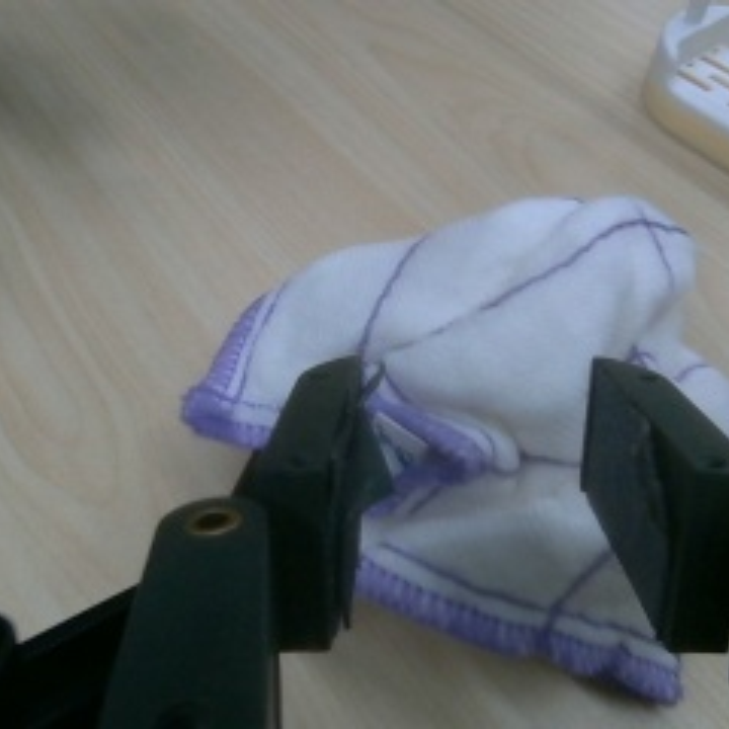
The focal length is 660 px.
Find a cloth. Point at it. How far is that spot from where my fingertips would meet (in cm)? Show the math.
Where the fingertips would meet: at (467, 403), depth ~ 11.2 cm
Cloth: at (475, 311), depth ~ 11.6 cm
Ahead = object depth - fingertip depth = 11.6 - 11.2 = 0.4 cm
Right of the fingertips ~ 0.2 cm
Down from the fingertips ~ -1.6 cm
Straight-line distance = sqrt(ahead**2 + right**2 + down**2) = sqrt(0.4**2 + 0.2**2 + (-1.6)**2) = 1.7 cm
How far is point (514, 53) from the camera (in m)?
0.295
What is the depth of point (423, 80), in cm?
27.9
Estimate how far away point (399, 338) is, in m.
0.126
